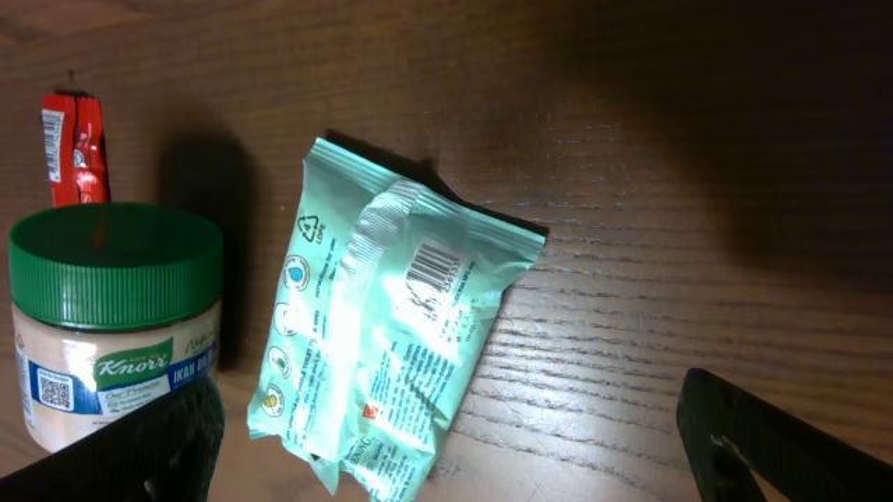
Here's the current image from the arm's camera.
how far is the pale green tissue packet at x=405, y=262 in front of gripper along the direction its pointing
Answer in cm. 5.4 centimeters
In gripper-forward terms, how far away is the small barcode at x=53, y=384 from the tips in cm? 4.8 centimeters
Tell me the sideways offset of the small barcode at x=53, y=384 relative to the end effector. Answer in cm. Left: 13.3 centimeters
